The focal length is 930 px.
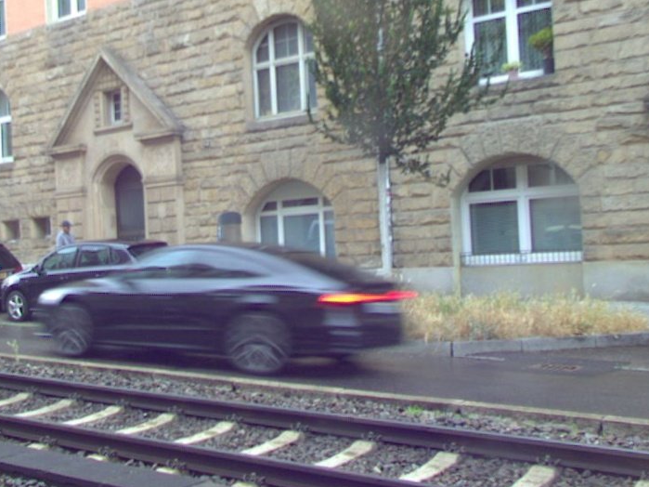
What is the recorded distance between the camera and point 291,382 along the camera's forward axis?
9396 millimetres

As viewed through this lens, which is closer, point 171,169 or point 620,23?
point 620,23

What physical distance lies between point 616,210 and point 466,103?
353 cm

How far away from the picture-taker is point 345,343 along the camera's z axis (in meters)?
9.24

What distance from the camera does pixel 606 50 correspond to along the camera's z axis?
1554cm

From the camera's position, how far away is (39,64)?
22.6m

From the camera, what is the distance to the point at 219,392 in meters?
8.76

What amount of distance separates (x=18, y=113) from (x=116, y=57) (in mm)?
3687

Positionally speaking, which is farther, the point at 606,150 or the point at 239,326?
the point at 606,150

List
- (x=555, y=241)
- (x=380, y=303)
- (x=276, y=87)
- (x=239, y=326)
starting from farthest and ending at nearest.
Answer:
(x=276, y=87) → (x=555, y=241) → (x=239, y=326) → (x=380, y=303)

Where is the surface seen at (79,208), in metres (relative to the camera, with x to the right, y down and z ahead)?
(-5.88, -0.82, 21.59)

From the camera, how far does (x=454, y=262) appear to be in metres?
16.9

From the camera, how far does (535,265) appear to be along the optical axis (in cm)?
1643

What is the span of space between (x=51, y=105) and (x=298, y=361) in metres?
14.9

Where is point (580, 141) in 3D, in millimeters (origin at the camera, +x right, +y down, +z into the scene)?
(4030, -1594, 15786)

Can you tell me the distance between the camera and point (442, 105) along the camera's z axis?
1364 cm

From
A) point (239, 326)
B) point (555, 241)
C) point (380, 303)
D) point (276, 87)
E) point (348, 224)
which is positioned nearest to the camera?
point (380, 303)

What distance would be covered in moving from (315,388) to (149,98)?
43.9 ft

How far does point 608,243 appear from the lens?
15574 mm

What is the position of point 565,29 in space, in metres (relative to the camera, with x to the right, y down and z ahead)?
(3.82, -3.37, 15.83)

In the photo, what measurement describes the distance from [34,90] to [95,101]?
7.82ft

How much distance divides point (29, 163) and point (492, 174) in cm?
1192

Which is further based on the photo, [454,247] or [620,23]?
[454,247]
